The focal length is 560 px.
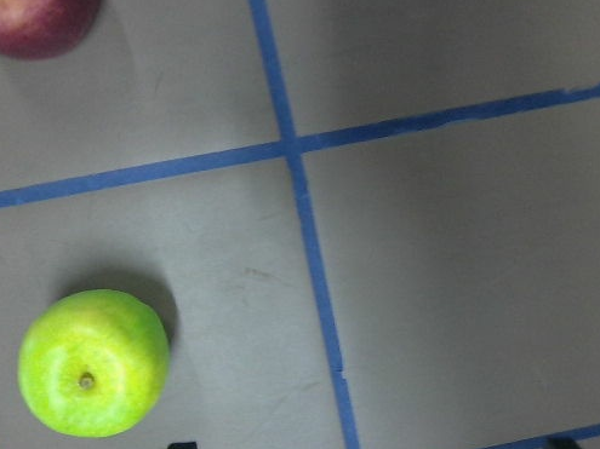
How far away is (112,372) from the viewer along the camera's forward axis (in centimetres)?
30.1

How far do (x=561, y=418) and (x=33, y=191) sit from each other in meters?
0.385

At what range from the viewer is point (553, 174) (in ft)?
1.172

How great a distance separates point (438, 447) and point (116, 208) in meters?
0.272

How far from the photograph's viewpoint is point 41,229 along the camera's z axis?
35.4 cm

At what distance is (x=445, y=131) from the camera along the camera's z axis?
0.351 meters

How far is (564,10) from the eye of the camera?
0.340 metres

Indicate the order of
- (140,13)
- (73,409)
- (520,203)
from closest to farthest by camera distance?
(73,409) → (140,13) → (520,203)

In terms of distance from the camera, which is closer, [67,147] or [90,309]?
[90,309]

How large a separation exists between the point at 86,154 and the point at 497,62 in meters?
0.256

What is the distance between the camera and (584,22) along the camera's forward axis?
34.2cm

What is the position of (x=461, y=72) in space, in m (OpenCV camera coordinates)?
(0.099, -0.093, 0.345)

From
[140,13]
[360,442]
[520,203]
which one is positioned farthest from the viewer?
[360,442]

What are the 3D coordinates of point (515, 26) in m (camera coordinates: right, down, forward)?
(0.131, -0.120, 0.341)

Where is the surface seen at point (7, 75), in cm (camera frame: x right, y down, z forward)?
(-17.0, -8.7, 33.8)

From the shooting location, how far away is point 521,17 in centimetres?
34.0

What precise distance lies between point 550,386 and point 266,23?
12.11 inches

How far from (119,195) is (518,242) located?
0.257 metres

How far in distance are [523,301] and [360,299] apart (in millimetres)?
111

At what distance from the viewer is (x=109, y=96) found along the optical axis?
342mm

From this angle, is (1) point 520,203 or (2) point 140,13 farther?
(1) point 520,203

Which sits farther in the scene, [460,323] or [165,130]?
[460,323]

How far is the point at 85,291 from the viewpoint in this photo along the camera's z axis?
0.336m
